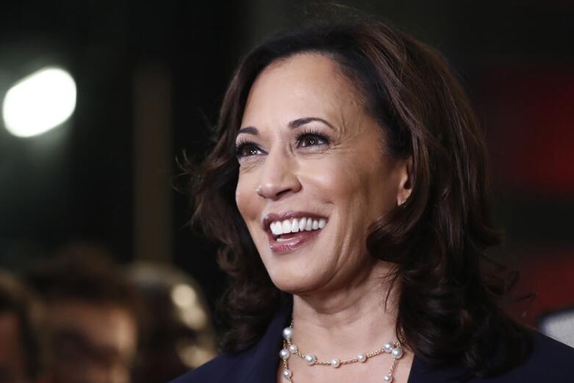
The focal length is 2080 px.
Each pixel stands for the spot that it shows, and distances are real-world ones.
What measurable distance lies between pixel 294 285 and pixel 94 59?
28.0 feet

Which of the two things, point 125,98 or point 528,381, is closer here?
point 528,381

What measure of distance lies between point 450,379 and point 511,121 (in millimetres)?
5272

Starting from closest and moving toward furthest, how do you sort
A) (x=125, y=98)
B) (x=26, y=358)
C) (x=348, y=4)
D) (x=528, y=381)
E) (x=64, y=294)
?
1. (x=528, y=381)
2. (x=26, y=358)
3. (x=64, y=294)
4. (x=348, y=4)
5. (x=125, y=98)

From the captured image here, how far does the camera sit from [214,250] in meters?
12.3

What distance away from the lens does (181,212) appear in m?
12.2

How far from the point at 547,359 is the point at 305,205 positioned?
0.58 meters

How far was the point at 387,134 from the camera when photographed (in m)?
4.32

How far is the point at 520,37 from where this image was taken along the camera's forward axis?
9397 mm

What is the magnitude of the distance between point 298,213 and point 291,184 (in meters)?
0.06

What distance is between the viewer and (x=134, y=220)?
40.6 feet

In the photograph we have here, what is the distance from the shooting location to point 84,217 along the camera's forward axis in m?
12.4

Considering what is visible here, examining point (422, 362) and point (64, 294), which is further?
point (64, 294)

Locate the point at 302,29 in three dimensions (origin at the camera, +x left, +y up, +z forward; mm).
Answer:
(-34, 359, 4590)

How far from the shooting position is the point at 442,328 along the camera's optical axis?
4.22 meters

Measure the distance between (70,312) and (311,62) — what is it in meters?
3.34

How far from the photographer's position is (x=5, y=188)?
1253cm

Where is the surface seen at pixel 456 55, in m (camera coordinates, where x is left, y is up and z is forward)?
(-0.78, 0.63, 9.57)

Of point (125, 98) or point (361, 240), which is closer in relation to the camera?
point (361, 240)

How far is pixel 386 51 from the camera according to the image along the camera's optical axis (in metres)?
4.37

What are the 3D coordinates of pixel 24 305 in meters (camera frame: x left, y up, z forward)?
(0.80, -0.35, 6.35)

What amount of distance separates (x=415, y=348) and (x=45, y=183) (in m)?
8.64

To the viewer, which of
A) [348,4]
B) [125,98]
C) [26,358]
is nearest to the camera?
[26,358]
